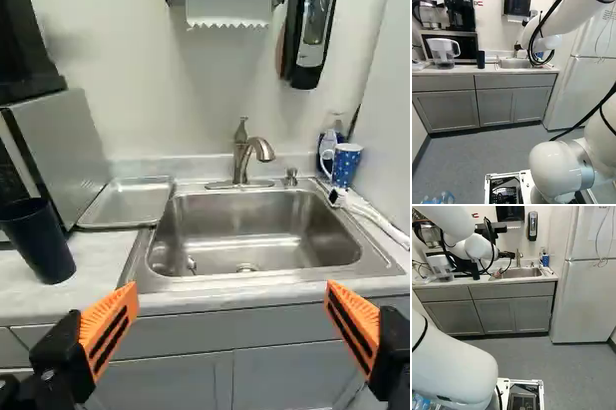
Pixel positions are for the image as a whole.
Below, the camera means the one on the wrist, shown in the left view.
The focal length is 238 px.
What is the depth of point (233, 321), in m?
0.522
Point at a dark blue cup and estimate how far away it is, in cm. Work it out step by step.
Location: (37, 243)
Edges: (17, 201), (58, 282)
Span in pixels = sqrt((58 - 17)^2 + (282 - 201)^2) = 91 px
Actual span ≈ 18.4 cm
Distance from the camera = focal length * actual span / span in pixels = 238 * 18.4 / 91 = 48.1 cm
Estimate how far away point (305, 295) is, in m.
0.502
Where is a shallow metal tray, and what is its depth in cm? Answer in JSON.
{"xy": [128, 203], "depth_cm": 79.2}
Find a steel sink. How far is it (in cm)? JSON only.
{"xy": [251, 228], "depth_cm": 93.8}
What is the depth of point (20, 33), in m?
0.491
